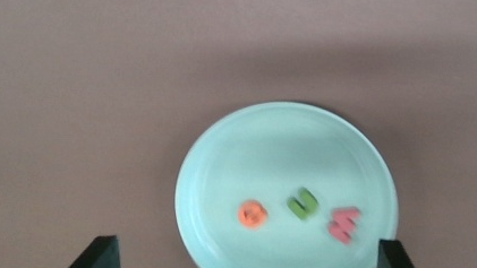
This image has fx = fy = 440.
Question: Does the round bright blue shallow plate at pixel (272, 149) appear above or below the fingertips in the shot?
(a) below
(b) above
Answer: (b)

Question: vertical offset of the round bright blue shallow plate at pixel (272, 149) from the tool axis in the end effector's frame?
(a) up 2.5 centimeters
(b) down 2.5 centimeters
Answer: (b)

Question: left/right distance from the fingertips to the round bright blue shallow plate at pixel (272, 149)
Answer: Right 0.5 centimeters

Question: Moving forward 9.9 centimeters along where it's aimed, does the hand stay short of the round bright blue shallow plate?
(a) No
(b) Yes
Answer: (b)

